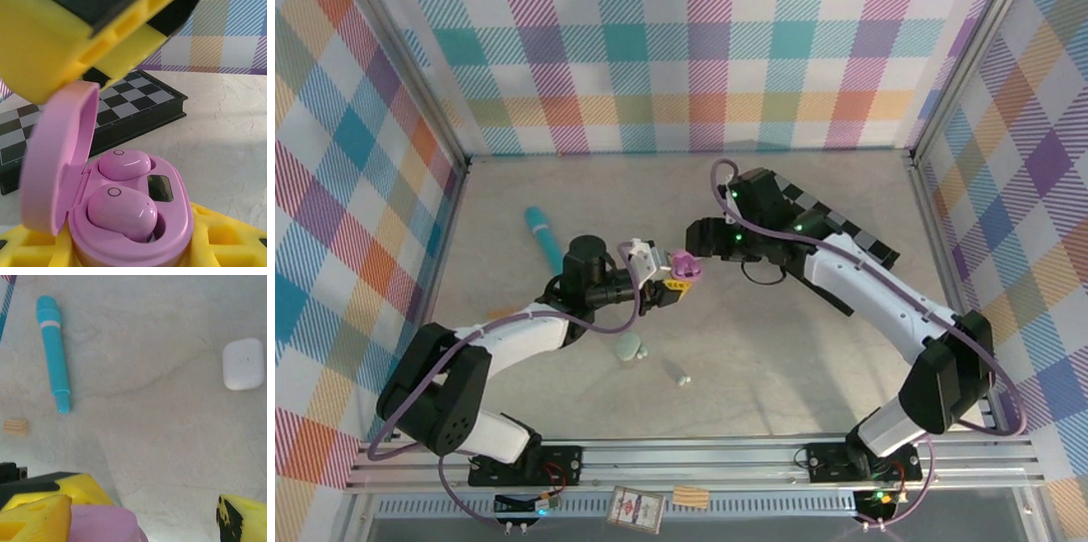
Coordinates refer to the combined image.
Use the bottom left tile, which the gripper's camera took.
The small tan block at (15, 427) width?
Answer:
Roughly 3.2 cm.
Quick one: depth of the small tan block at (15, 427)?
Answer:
Close to 47.8 cm.
